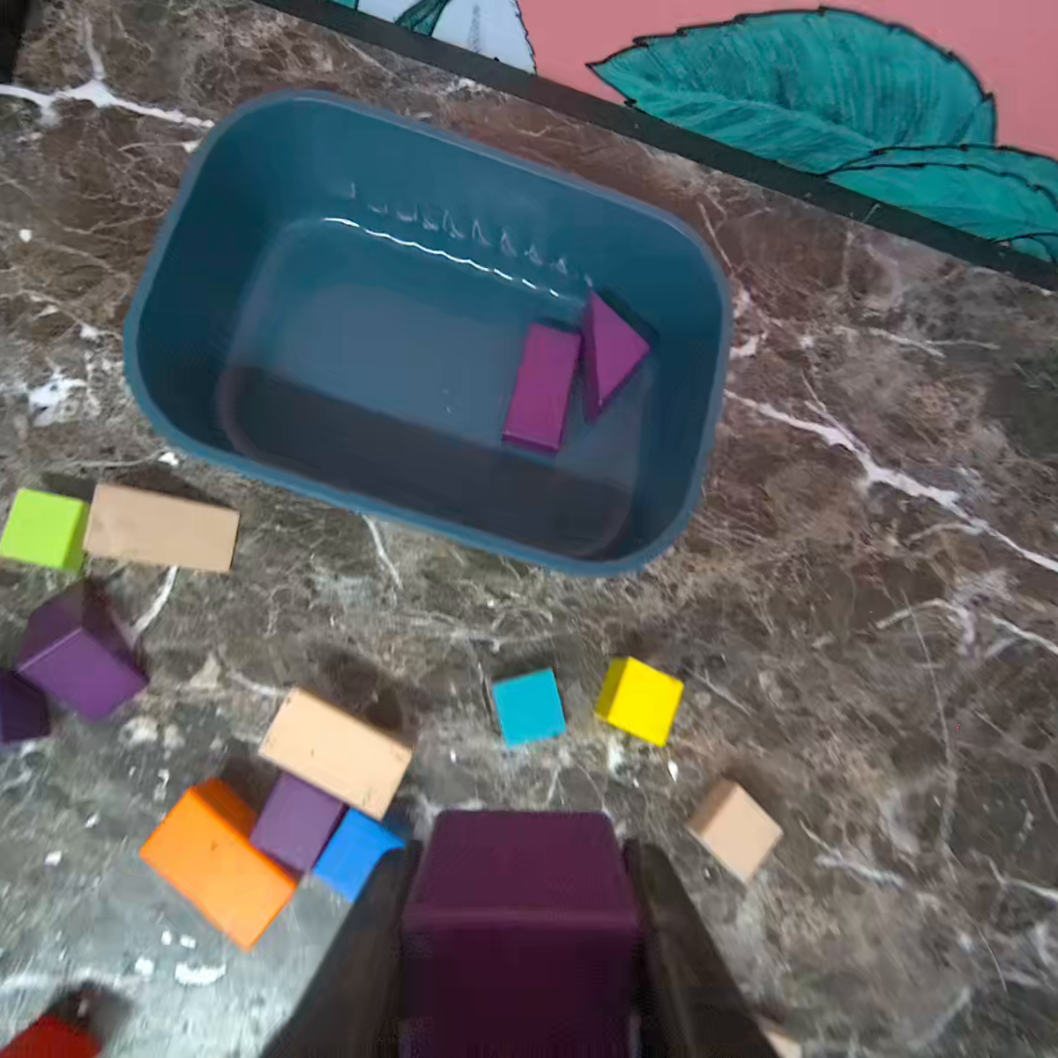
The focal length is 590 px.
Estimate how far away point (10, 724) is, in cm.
24.8
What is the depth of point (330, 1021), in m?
0.061
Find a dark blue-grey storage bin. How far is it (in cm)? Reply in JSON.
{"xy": [368, 251], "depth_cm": 31.8}
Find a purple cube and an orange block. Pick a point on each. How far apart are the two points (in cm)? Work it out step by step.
Purple cube: pixel (74, 651), depth ≈ 25.4 cm
Orange block: pixel (197, 850), depth ≈ 24.4 cm
Offset across the image ≈ 9.5 cm
Depth offset = 25.4 − 24.4 = 1.0 cm
Total distance = √(offset across the image² + depth offset²) = √(9.5² + 1.0²) = 9.6 cm
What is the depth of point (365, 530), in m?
0.300
